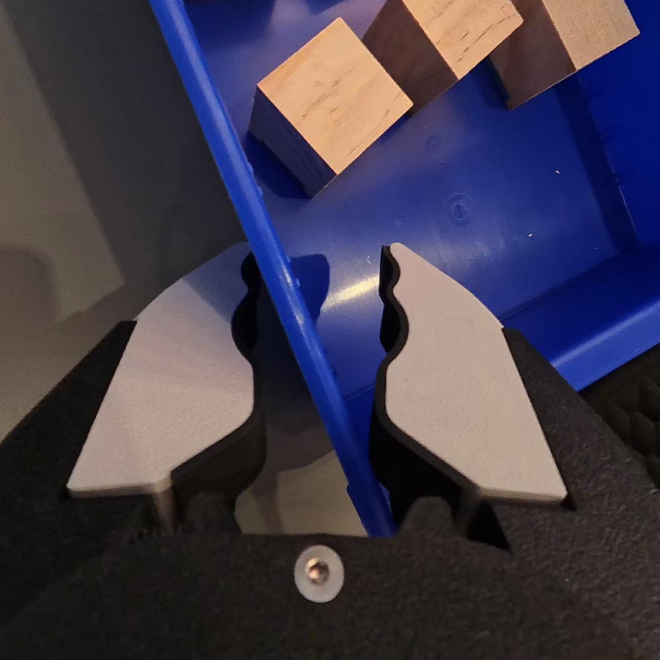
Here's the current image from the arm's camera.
<question>Along the viewing direction, how far away is the point at column 41, row 247?</question>
<answer>About 151 mm from the camera.</answer>
<question>nearer the camera? the point at column 216, row 286 or the point at column 188, row 487</question>
<answer>It looks like the point at column 188, row 487 is nearer.</answer>
<question>Need depth of the point at column 163, row 2 from the camera.</question>
<answer>Somewhere near 69 mm.</answer>
<question>Let me know the depth of the point at column 547, row 178.</question>
<answer>201 mm.</answer>
<question>From this vantage point, how far off is the point at column 120, row 414?</question>
<answer>It's 74 mm away.</answer>
<question>How far into the scene is the point at column 152, row 306, counting from the camera?</question>
<answer>Depth: 96 mm.</answer>
<question>How far is the point at column 152, row 306 away from the point at column 41, row 247?</question>
<answer>It comes to 89 mm.</answer>
